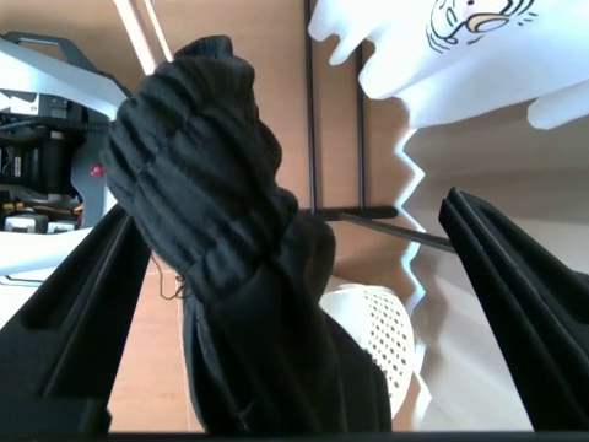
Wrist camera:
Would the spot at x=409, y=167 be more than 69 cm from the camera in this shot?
yes
